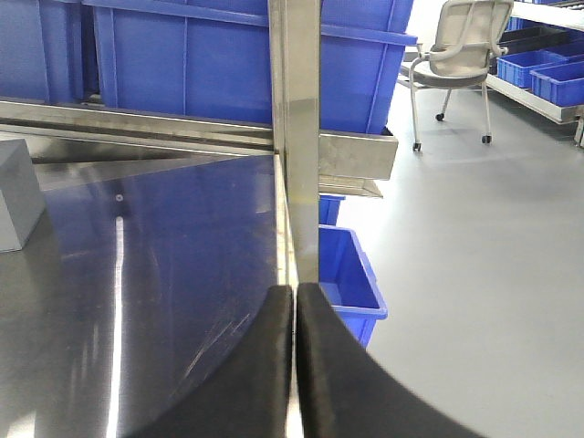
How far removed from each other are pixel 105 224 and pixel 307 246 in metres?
0.33

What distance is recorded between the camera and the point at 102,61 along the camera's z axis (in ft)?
2.18

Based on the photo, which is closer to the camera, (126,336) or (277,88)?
(126,336)

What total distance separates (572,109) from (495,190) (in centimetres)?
103.7

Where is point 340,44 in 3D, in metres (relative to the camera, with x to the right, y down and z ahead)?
(0.072, -0.237, 0.665)

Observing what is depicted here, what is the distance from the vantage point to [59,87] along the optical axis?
67.2cm

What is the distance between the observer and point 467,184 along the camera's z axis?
7.500ft

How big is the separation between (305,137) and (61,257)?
0.34 metres

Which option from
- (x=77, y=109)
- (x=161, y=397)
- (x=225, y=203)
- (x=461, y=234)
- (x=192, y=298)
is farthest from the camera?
(x=461, y=234)

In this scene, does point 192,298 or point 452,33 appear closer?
point 192,298

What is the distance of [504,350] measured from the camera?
1.33 meters

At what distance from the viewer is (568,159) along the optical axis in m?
2.54

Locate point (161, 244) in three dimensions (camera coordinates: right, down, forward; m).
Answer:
(-0.123, 0.036, 0.426)

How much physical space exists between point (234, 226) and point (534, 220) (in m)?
1.88

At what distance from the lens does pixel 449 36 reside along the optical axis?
252.9 centimetres

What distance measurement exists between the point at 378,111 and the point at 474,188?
1706 millimetres

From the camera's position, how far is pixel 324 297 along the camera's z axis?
105mm

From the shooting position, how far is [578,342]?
1.35 m

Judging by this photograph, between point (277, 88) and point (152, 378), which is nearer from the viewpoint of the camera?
point (152, 378)

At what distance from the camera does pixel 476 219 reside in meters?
1.99

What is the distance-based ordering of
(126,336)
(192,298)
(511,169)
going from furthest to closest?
(511,169), (192,298), (126,336)

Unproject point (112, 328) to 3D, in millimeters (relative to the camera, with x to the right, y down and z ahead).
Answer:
(-128, 88, 326)

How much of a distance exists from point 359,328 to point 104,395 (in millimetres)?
827
